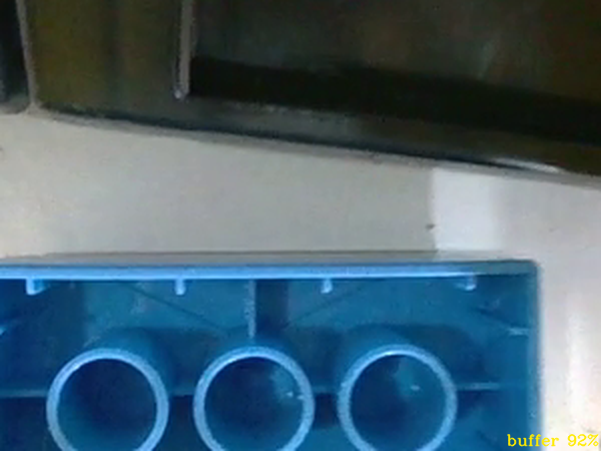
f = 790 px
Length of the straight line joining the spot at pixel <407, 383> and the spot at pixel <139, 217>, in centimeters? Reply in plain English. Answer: It's about 4.2 centimetres.
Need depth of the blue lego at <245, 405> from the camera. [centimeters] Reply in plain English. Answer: 9.8 centimetres or so.
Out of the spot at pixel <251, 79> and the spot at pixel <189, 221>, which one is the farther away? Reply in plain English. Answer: It would be the spot at pixel <189, 221>.
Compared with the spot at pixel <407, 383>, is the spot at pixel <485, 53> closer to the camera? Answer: Yes
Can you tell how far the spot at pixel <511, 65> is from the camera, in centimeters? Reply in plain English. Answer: About 7.3 centimetres.
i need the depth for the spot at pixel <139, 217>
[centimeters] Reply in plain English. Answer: 10.8 centimetres.
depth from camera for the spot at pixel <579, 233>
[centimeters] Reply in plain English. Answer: It's 11.3 centimetres away.
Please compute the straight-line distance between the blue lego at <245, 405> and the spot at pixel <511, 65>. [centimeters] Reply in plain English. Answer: They're about 5.2 centimetres apart.
